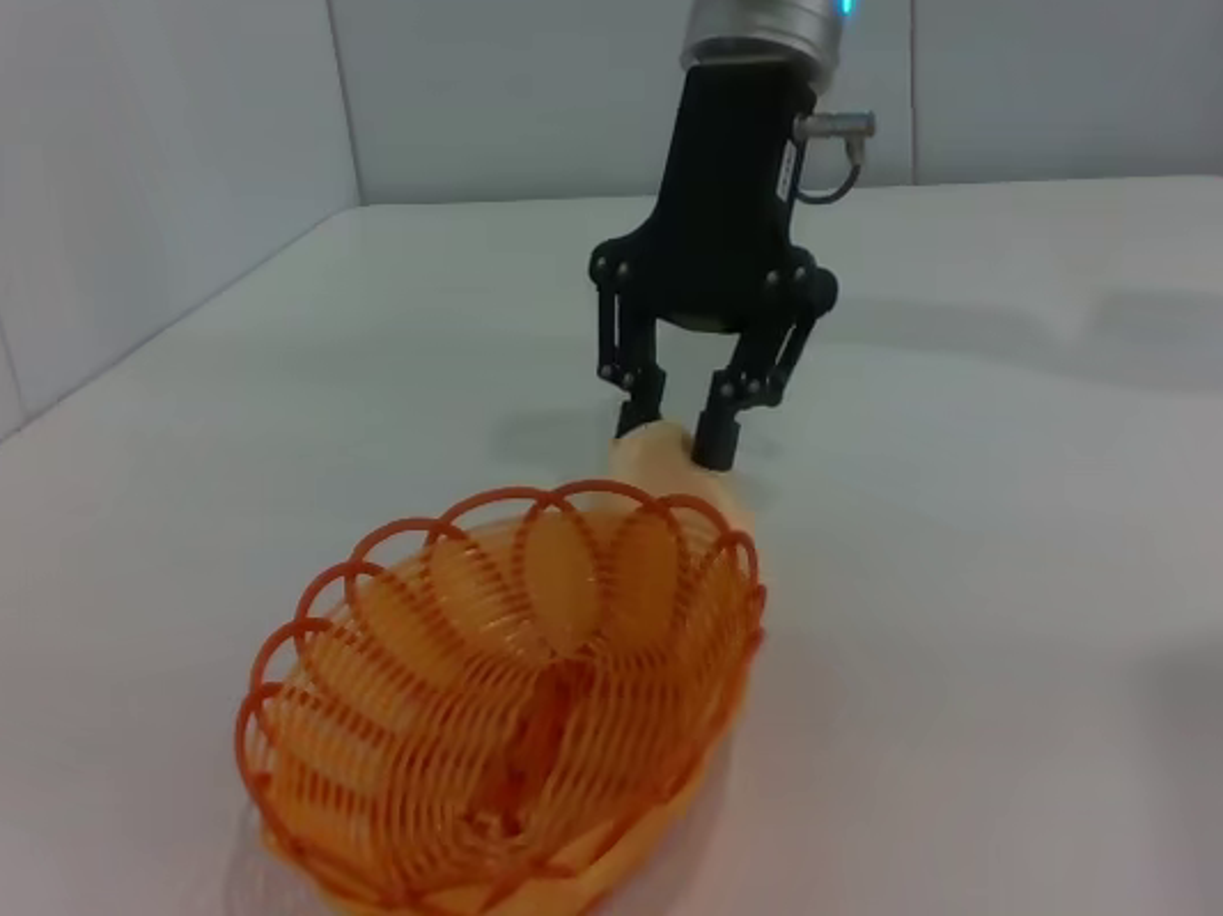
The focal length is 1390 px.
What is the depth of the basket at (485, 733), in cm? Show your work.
Actual size ~ 12.8 cm
Edges: (248, 697), (742, 697)
Size in the image = 742 - 248 = 494 px
Distance = focal length * actual size / size in the image = 1390 * 12.8 / 494 = 36.0 cm
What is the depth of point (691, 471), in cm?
49.3
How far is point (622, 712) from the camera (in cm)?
39.8
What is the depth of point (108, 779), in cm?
41.2
